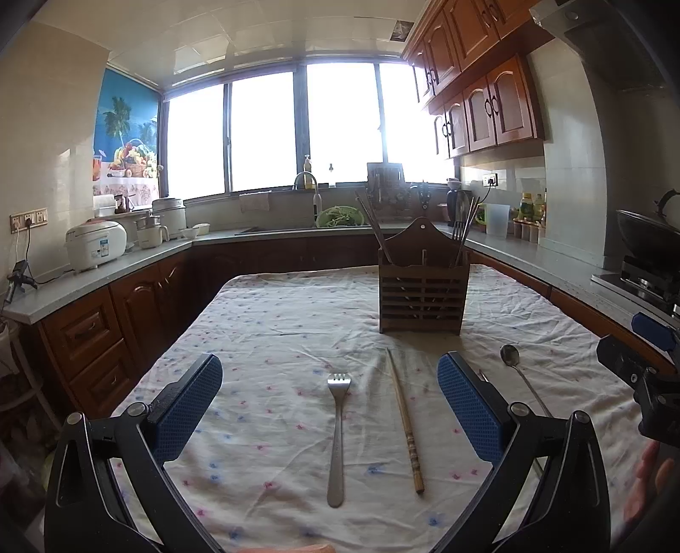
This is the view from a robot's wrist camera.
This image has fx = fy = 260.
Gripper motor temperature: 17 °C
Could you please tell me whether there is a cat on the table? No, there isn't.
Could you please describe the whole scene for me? This is a kitchen with wooden cabinets, pale countertops and bright windows along the back. In the middle is a table covered with a cloth, holding some utensils and a wooden holder. Two gripper fingers with blue pads reach in from the bottom of the view.
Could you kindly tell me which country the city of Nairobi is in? Nairobi is in Kenya.
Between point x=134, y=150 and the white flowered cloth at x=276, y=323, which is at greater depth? The more distant is point x=134, y=150.
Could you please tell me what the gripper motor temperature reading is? The gripper motor temperature reading is 17 °C.
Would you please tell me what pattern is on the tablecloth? It has small pink and blue flower-like marks scattered over a pale background.
